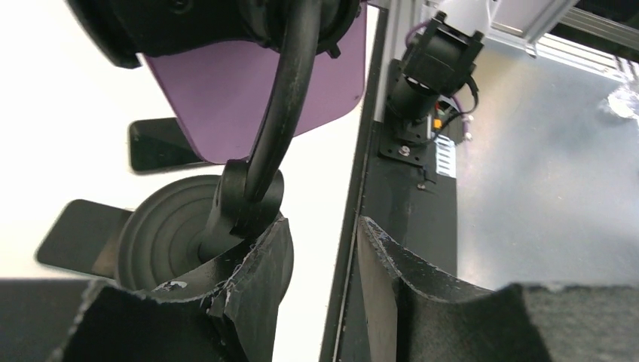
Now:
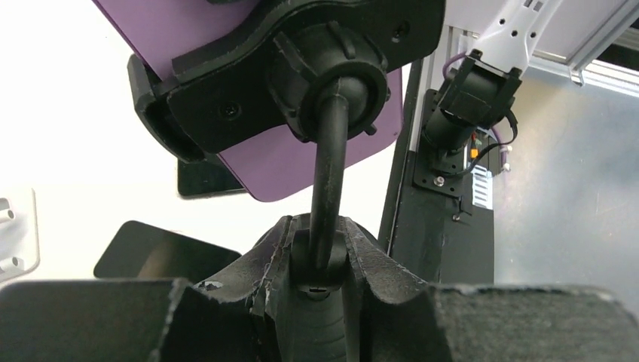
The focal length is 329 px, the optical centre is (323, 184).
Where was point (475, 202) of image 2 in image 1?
[438, 171]
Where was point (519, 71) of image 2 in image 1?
[481, 35]
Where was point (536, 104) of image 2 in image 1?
[495, 75]
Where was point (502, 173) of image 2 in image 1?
[464, 142]
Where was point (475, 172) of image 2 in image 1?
[438, 141]
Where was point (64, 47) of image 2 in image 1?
out of view
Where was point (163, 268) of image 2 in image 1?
[117, 248]
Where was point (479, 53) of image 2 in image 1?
[443, 15]
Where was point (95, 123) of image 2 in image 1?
[26, 92]
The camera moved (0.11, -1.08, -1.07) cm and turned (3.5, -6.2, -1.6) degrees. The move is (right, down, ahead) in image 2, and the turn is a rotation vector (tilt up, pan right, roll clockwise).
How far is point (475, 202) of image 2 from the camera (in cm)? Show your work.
Match in image 1: (438, 171)
Lens distortion: small
Corrected for the turn = (438, 171) rotated by (-3.5, 6.2, 1.6) degrees = (480, 195)
Shift in y = 195 − 202 = -7 px, too small to triangulate
Depth by eye ≈ 45.3 cm
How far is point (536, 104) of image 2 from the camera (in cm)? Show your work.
Match in image 1: (495, 75)
Lens distortion: small
Corrected for the turn = (495, 75) rotated by (-3.5, 6.2, 1.6) degrees = (542, 96)
Shift in y = 96 − 104 = -8 px, too small to triangulate
Depth by eye ≈ 57.6 cm
